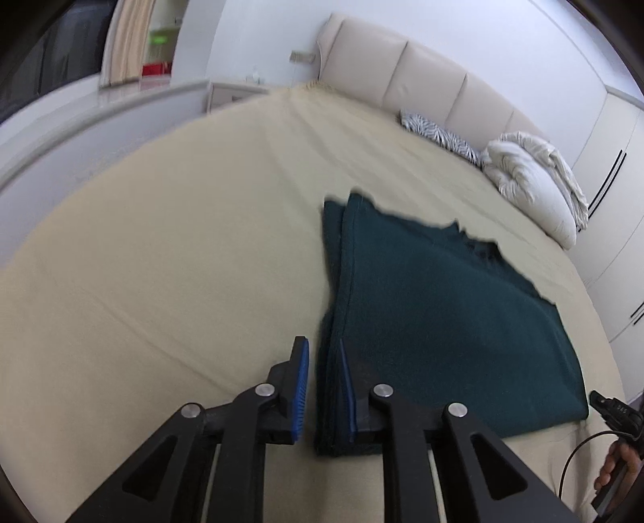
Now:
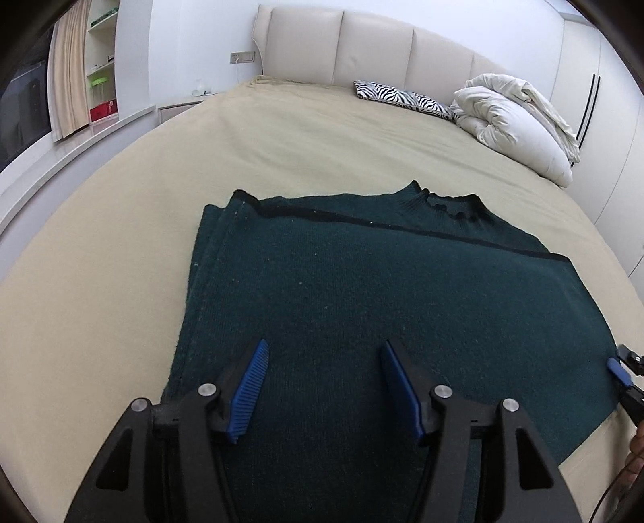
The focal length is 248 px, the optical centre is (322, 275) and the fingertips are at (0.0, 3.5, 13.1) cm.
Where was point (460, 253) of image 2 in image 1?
[484, 280]
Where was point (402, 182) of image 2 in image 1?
[446, 218]
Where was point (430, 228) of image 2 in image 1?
[464, 258]
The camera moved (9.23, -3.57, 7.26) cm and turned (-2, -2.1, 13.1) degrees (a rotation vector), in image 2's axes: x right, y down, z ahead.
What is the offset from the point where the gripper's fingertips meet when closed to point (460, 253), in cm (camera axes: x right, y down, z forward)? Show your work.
Same point in image 1: (484, 280)
Lens distortion: too large to triangulate
Depth ≈ 18.9 cm
Right of the camera ≈ 11.9 cm
Down from the camera ≈ -1.9 cm
From the fingertips = (right, down, depth) − fingertips = (11.9, -1.9, 18.9) − (0.0, 3.5, 13.1) = (11.9, -5.4, 5.8) cm
If I closed now, would that point be between the fingertips? no
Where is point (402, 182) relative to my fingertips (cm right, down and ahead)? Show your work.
Same point in image 1: (446, 218)
Lens distortion: too large to triangulate
Depth ≈ 29.4 cm
Right of the camera ≈ 10.5 cm
Down from the camera ≈ -12.2 cm
From the fingertips = (right, down, depth) − fingertips = (10.5, -12.2, 29.4) − (0.0, 3.5, 13.1) = (10.5, -15.7, 16.3) cm
If I closed now, would that point be between the fingertips? no
